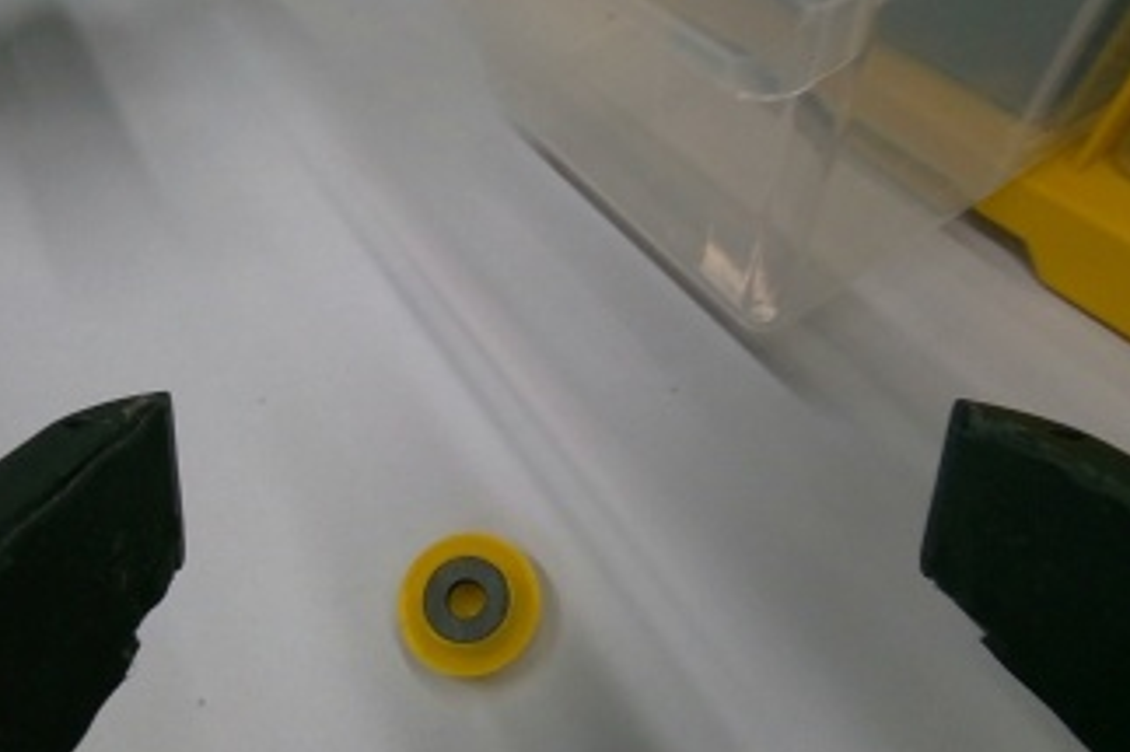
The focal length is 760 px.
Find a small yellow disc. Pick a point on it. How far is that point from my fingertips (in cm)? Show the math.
Where the fingertips would meet: at (534, 404), depth ≈ 11.2 cm
Small yellow disc: at (474, 589), depth ≈ 16.0 cm
Ahead = object depth - fingertip depth = 16.0 - 11.2 = 4.8 cm
Right of the fingertips ≈ -0.9 cm
Down from the fingertips ≈ 4.2 cm
Total distance = sqrt(ahead^2 + right^2 + down^2) = sqrt(4.8^2 + (-0.9)^2 + 4.2^2) = 6.4 cm
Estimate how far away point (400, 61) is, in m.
0.275
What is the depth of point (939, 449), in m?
0.166
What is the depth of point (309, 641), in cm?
16.3
